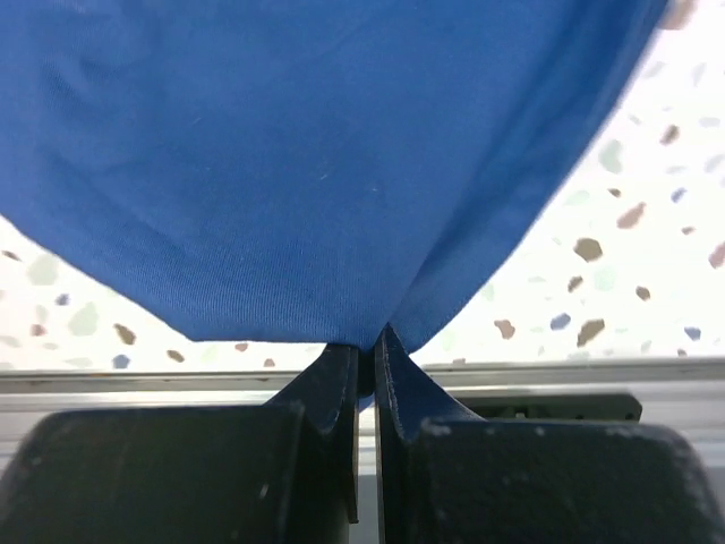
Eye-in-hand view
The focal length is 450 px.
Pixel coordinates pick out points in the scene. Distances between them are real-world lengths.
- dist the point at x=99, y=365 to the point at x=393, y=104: 29 cm
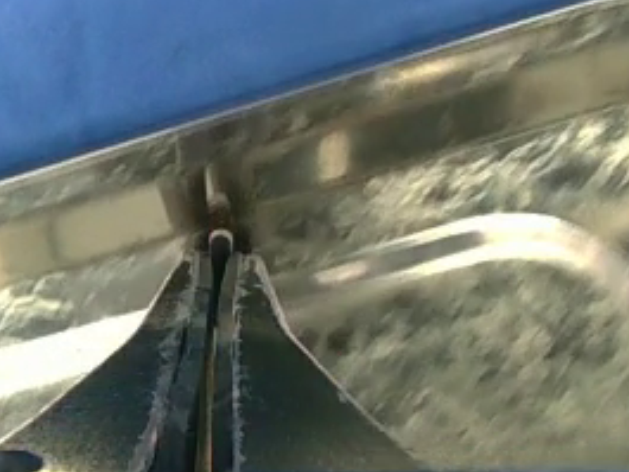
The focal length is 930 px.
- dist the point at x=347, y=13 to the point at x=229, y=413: 6 cm
